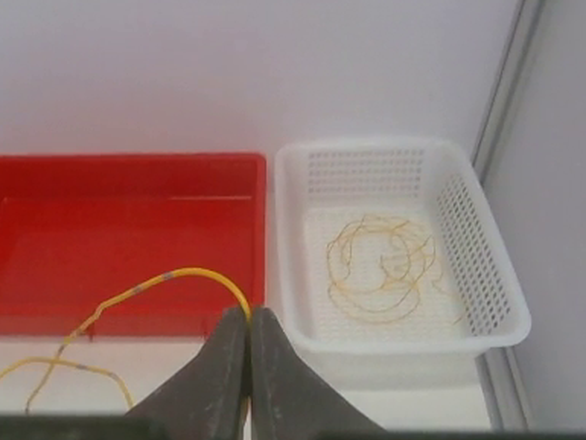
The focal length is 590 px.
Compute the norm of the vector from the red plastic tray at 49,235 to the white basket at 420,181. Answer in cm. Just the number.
56.2
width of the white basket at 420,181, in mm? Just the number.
273
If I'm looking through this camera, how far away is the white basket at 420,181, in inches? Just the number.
34.7
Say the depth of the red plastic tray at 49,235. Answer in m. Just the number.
0.883
